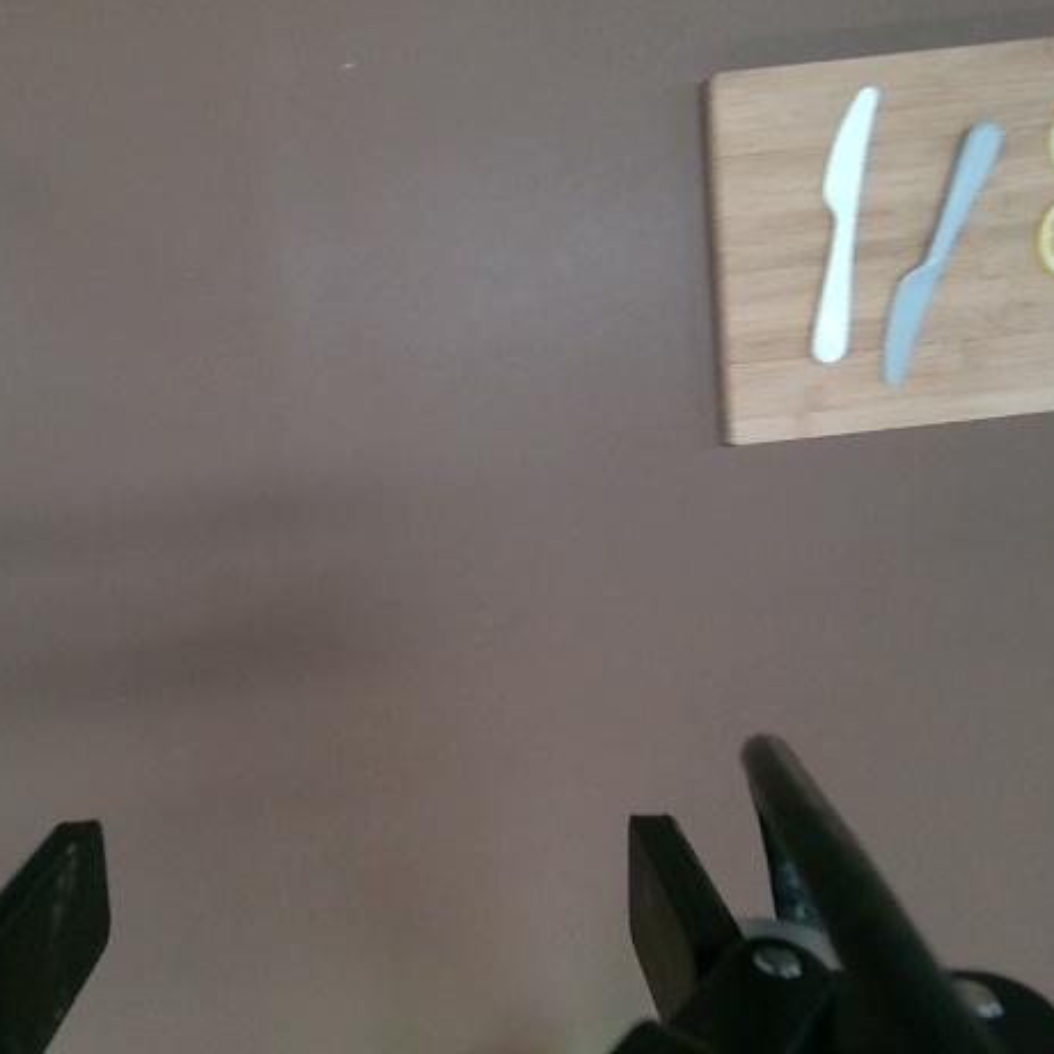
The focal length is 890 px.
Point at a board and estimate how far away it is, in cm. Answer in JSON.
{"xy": [1011, 337], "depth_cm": 58.7}
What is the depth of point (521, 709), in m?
0.634
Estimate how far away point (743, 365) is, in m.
0.587
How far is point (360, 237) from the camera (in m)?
0.579
